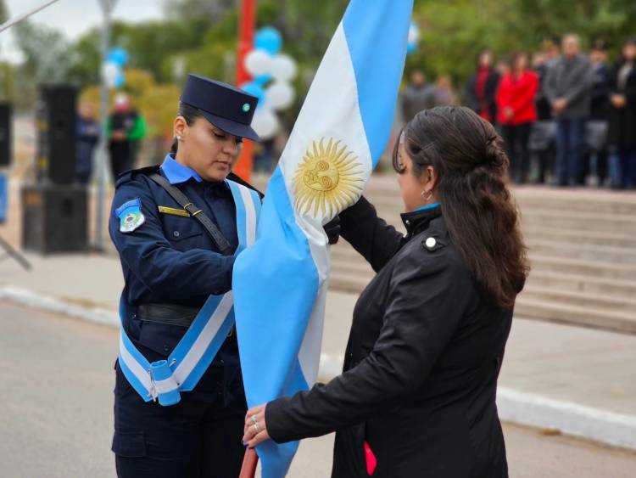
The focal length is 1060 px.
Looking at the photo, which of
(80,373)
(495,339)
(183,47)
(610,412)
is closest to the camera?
(495,339)

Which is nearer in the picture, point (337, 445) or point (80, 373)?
point (337, 445)

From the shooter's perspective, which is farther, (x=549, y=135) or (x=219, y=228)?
(x=549, y=135)

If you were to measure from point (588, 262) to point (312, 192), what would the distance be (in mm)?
8222

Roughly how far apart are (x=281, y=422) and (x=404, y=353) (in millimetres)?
394

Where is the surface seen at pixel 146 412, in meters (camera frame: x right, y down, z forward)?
(-0.54, 0.54, 3.32)

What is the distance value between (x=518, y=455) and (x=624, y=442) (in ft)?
2.40

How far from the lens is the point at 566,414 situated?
6.73 metres

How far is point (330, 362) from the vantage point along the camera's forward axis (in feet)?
26.5

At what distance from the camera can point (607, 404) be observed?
689 cm

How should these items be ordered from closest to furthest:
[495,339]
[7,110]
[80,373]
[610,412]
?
[495,339], [610,412], [80,373], [7,110]

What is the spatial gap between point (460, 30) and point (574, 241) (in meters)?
23.8

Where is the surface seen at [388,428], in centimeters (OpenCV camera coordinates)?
(18, 49, 273)

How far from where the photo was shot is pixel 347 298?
36.8 ft

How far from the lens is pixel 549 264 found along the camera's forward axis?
36.8 feet

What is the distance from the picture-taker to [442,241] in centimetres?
264

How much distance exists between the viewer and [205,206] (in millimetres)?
3398

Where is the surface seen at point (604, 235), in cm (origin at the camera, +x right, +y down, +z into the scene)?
(306, -4, 1138)

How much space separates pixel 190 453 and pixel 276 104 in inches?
599

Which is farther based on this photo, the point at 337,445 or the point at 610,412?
the point at 610,412

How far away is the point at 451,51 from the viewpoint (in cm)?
3269

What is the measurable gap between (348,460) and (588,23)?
23.9 meters

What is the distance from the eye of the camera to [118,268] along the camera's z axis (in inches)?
528
